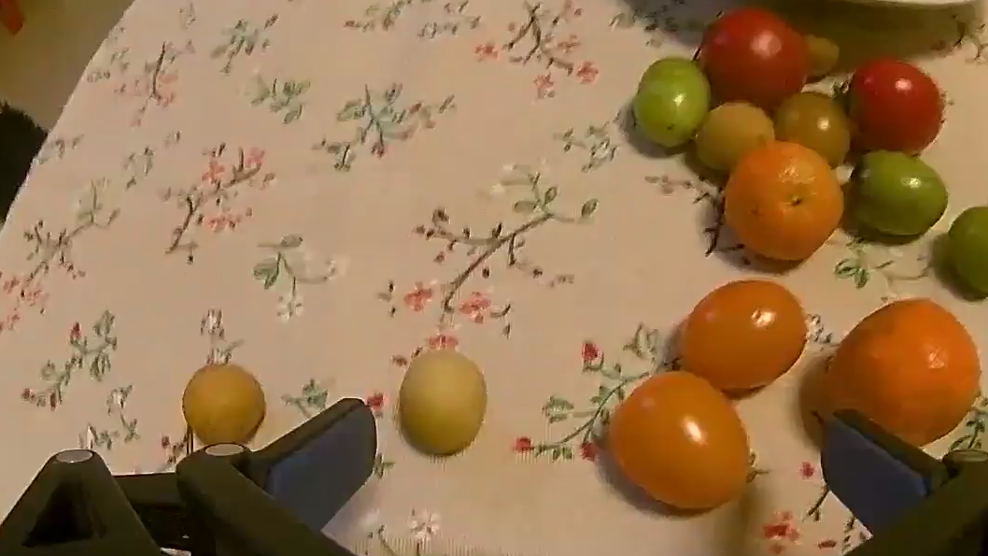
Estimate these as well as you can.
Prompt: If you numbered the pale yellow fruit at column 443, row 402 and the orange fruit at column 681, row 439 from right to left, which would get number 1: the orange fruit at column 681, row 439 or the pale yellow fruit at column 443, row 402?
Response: the orange fruit

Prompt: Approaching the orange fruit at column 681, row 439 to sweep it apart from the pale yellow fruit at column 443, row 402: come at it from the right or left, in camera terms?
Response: left

